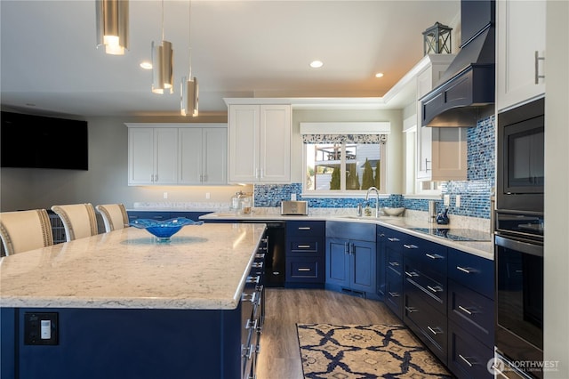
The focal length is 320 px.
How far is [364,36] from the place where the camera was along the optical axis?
310 cm

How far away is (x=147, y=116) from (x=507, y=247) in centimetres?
592

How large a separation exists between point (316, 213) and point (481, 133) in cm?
241

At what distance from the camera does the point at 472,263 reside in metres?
1.72

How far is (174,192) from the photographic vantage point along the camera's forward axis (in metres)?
5.84

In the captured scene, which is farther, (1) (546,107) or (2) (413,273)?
(2) (413,273)

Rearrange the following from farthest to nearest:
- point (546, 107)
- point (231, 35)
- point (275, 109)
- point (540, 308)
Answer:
point (275, 109)
point (231, 35)
point (540, 308)
point (546, 107)

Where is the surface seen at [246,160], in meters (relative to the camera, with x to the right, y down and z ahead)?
(-0.51, -0.39, 4.30)

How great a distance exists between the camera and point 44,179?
19.7 feet

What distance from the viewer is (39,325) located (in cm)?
92

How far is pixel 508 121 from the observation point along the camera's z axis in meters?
1.42

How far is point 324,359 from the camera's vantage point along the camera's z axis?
222cm

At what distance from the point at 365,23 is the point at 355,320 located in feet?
8.83

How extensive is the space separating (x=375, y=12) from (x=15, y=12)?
3075mm

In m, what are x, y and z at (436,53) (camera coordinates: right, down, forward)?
(1.30, -1.16, 2.74)

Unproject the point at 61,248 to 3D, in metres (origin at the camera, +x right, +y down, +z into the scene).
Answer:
(-1.09, 0.29, 1.57)

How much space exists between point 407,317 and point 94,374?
7.71ft

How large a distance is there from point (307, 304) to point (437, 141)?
6.70 feet

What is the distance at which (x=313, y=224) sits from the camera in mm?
3951

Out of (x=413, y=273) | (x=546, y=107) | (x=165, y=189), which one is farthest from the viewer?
(x=165, y=189)

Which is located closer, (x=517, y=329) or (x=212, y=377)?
(x=212, y=377)

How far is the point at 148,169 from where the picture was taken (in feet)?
18.1

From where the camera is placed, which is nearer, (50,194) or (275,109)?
(275,109)
